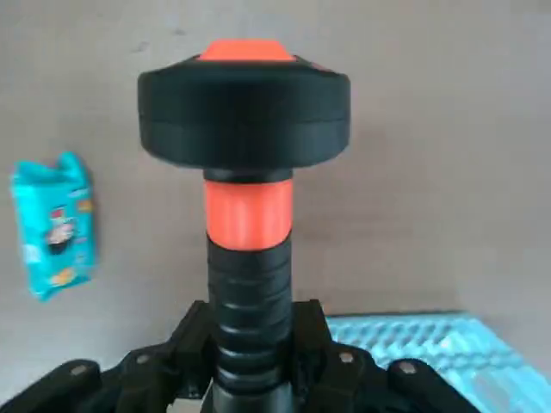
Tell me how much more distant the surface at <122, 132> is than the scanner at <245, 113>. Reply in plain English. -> My estimate is 8.9 inches.
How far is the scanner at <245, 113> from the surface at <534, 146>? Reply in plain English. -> I'd say 15.3 inches.
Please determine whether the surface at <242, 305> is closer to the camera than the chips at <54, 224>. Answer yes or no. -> Yes
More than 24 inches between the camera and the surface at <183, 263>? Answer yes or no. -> No
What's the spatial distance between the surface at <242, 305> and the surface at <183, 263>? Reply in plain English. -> roughly 10.6 inches
